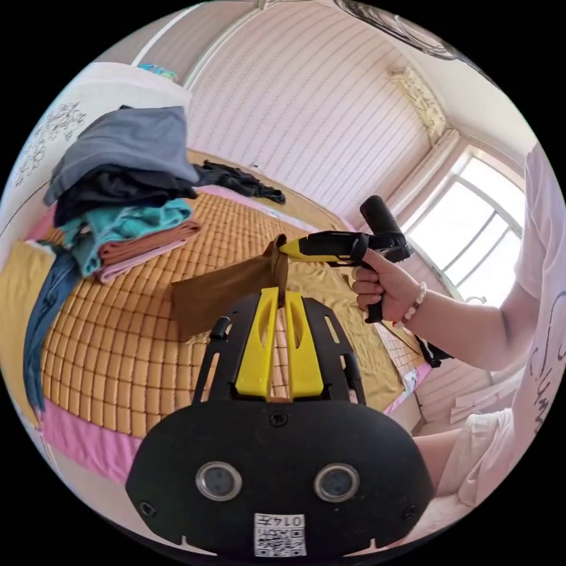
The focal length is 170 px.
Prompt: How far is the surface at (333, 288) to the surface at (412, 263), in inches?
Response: 76.0

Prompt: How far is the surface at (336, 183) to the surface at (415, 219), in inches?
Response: 53.9

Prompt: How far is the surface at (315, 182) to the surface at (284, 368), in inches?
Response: 88.7

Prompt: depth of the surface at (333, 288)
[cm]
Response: 78.8

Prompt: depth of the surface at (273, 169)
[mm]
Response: 1699

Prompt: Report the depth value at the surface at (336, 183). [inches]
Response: 77.1

